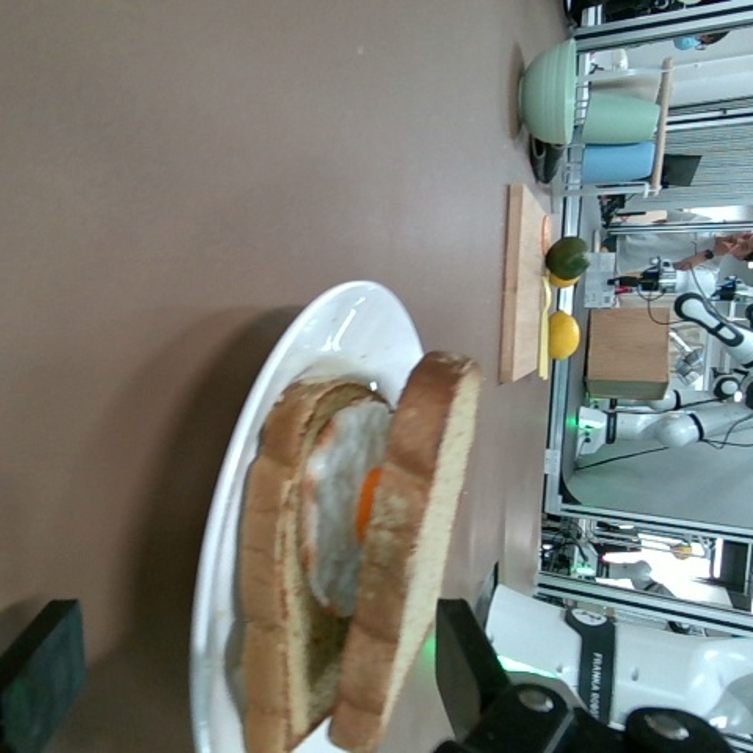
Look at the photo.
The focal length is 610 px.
Locate a fried egg and estimate the distance from the camera (millimetres). If it isn't there, say "N/A".

[341, 502], 238 mm

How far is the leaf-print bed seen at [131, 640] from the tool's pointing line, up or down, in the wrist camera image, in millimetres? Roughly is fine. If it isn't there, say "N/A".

N/A

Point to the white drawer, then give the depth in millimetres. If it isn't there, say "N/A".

N/A

